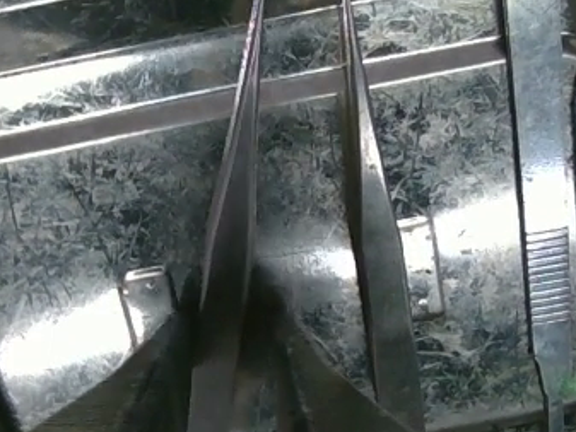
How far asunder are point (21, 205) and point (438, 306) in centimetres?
9.7

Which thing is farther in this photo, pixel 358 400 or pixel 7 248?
pixel 7 248

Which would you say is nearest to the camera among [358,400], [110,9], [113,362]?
[358,400]

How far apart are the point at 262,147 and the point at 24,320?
0.221ft

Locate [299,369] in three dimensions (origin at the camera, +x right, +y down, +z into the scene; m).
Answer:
(0.002, 0.025, 0.107)

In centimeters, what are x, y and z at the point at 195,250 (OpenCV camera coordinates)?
(-2.1, 0.8, 14.9)

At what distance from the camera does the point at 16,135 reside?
140 mm

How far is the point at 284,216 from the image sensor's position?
5.81 inches

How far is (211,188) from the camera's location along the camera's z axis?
0.145 meters

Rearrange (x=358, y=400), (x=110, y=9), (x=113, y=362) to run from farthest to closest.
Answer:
(x=113, y=362) > (x=110, y=9) > (x=358, y=400)

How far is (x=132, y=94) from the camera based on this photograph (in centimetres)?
13.9

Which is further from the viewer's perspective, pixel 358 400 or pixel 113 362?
pixel 113 362

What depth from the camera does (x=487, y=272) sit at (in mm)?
154

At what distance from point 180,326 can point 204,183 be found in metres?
0.031

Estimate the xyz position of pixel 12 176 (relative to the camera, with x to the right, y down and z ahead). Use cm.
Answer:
(-6.0, -0.9, 14.2)

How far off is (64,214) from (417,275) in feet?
0.263

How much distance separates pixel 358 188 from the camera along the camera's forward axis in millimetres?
147

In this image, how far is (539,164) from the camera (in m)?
0.147

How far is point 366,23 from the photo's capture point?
0.138 meters

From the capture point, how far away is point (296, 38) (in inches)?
5.45

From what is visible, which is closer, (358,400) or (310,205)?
(358,400)

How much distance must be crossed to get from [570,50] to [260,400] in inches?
4.10

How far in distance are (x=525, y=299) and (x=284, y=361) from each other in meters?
0.066
